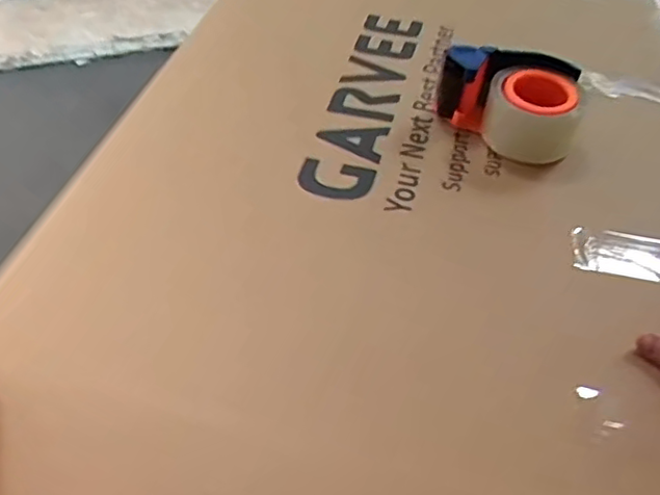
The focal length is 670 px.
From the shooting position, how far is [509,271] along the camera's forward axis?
61.7 centimetres

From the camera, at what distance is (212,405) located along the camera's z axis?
470mm

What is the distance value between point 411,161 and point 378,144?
0.149 ft

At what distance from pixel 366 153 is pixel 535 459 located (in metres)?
0.338

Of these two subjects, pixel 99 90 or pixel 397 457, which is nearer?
pixel 397 457

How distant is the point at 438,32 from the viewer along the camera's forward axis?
0.865m

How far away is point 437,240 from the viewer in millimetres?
628

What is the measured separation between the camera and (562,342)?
58.2 centimetres

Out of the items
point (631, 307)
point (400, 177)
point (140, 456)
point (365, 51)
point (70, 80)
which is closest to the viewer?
point (140, 456)

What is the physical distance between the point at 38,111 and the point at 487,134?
0.694 m

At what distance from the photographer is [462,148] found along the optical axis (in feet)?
2.249

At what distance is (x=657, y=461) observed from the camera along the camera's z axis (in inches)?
18.99

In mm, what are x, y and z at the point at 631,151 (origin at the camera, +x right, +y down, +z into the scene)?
(312, -99, 688)

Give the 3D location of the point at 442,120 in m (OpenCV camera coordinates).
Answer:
(0.122, -0.138, 0.720)

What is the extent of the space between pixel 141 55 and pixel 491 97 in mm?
693

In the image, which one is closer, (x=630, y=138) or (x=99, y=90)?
(x=630, y=138)

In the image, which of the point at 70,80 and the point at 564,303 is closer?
the point at 564,303

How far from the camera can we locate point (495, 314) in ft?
1.983

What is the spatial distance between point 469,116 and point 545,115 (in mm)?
83

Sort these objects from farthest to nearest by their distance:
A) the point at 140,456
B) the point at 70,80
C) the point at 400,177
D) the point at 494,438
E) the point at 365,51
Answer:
the point at 70,80
the point at 365,51
the point at 400,177
the point at 494,438
the point at 140,456

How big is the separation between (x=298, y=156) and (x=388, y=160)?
0.302 feet

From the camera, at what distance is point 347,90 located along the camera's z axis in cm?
76.6

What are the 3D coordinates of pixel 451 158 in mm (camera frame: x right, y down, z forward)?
(123, -90, 674)
